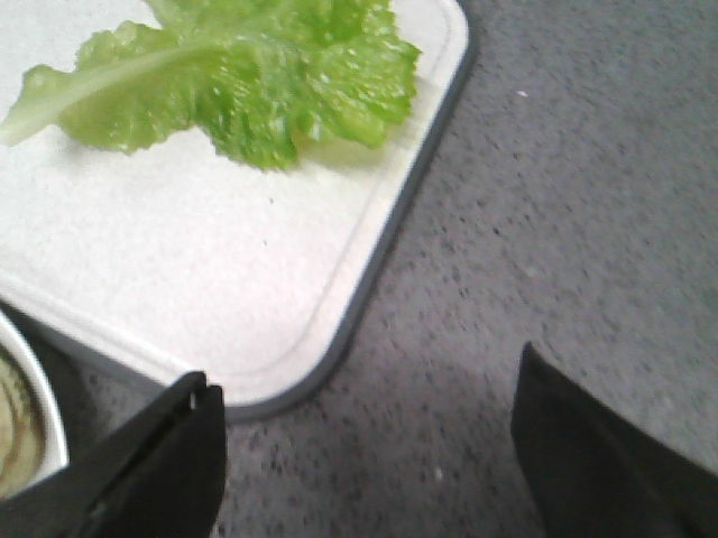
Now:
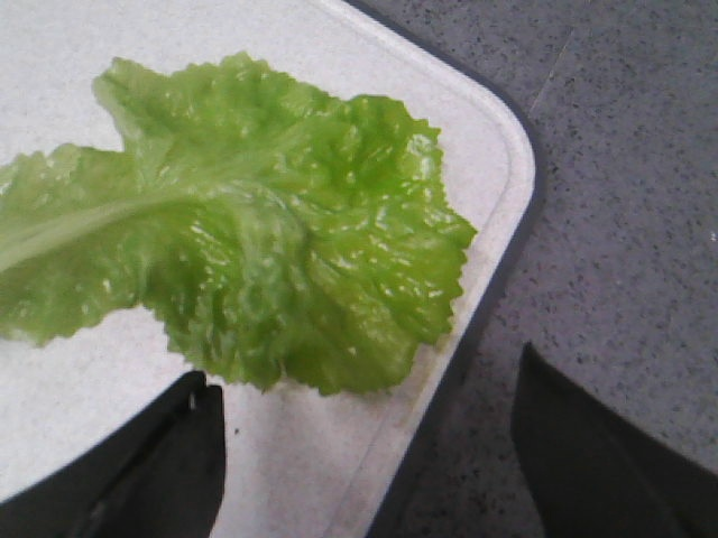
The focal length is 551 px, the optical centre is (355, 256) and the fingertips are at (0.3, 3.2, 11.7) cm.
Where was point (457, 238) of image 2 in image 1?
[407, 54]
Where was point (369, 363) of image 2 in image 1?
[356, 140]
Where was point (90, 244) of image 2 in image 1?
[152, 85]
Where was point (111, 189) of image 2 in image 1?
[161, 47]
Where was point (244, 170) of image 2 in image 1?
[251, 29]
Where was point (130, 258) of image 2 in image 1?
[181, 93]
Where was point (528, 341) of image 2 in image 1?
[476, 146]
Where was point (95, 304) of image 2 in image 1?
[162, 124]
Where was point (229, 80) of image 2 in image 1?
out of view
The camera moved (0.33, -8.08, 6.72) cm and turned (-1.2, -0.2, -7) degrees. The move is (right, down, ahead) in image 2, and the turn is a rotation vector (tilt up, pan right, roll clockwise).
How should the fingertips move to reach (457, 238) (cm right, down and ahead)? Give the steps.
Same point in image 1: (407, 54)
Lens distortion: small
Without the rotation = (407, 54) rotated by (1.2, 0.2, 7) degrees = (434, 49)
Shift in y = 49 - 238 = -189 px
Pixels from centre = 49 - 256 = -207 px
Depth = (focal length * move down - pixels from centre * move ahead) / shift = (551 * (-8.08) - (-207) * 6.72) / (-189) = (-4452.08 - (-1391.04)) / (-189) = -3061.04 / (-189) = 16.2 cm
Right of the camera = (x - centre x) * depth / focal length = (457 - 355) * 16.2 / 551 = 3.0 cm
Down from the camera = (y - centre y) * depth / focal length = (238 - 256) * 16.2 / 551 = -0.5 cm
From the fingertips = (right, down, depth) - fingertips = (3.0, -0.5, 16.2) - (0.3, 3.2, 11.7) = (2.7, -3.7, 4.5) cm
Is that point where the fingertips would close? no
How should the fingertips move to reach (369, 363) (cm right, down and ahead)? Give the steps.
Same point in image 1: (356, 140)
Lens distortion: small
Without the rotation = (356, 140) rotated by (1.2, 0.2, 7) degrees = (373, 129)
Shift in y = 129 - 363 = -234 px
Pixels from centre = 129 - 256 = -127 px
Depth = (focal length * move down - pixels from centre * move ahead) / shift = (551 * (-8.08) - (-127) * 6.72) / (-234) = (-4452.08 - (-853.44)) / (-234) = -3598.64 / (-234) = 15.4 cm
Right of the camera = (x - centre x) * depth / focal length = (369 - 355) * 15.4 / 551 = 0.4 cm
Down from the camera = (y - centre y) * depth / focal length = (363 - 256) * 15.4 / 551 = 3.0 cm
From the fingertips = (right, down, depth) - fingertips = (0.4, 3.0, 15.4) - (0.3, 3.2, 11.7) = (0.1, -0.2, 3.7) cm
Is that point where the fingertips would close? no
